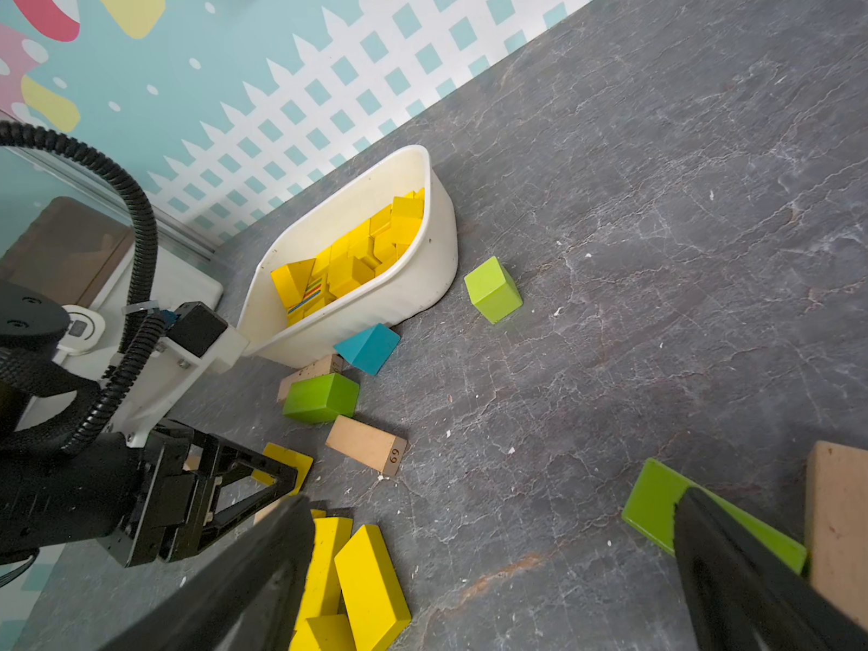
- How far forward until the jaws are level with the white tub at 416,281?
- Approx. 21.5cm.
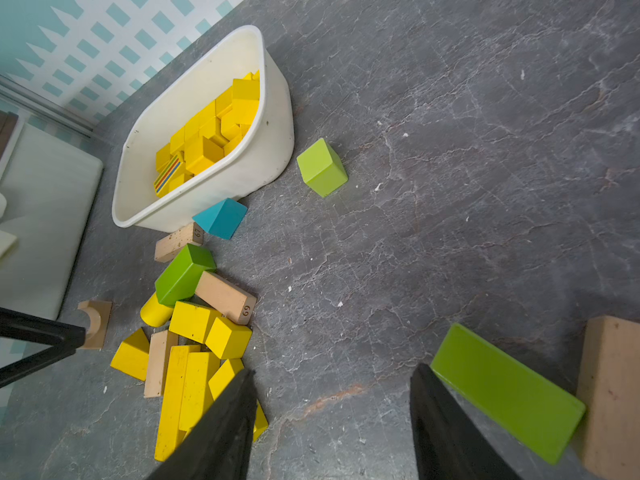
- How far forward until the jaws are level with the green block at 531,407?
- Approx. 1.6cm.
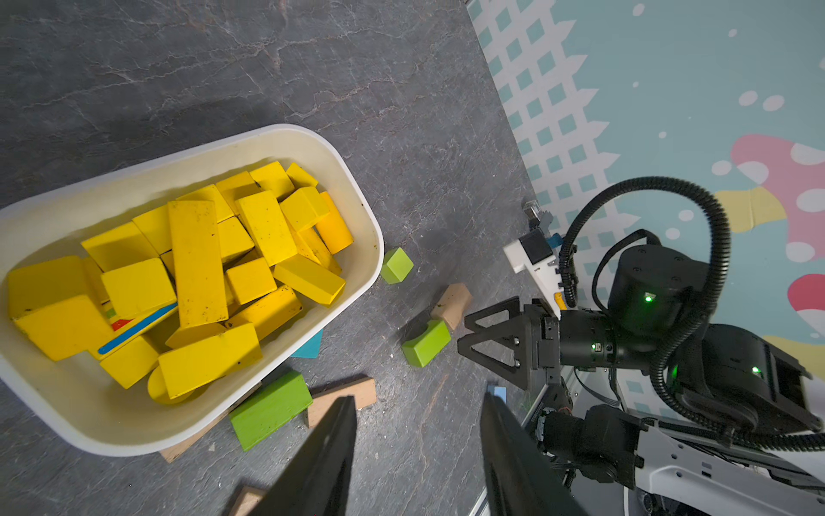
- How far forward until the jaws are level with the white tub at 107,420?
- Approx. 5.3cm.
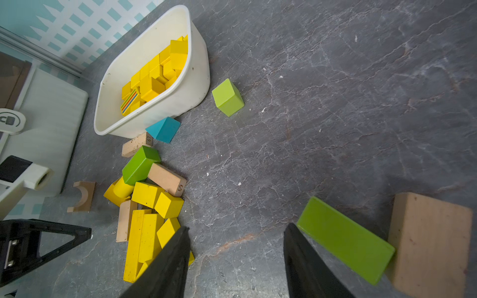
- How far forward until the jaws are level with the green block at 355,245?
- Approx. 1.7cm.
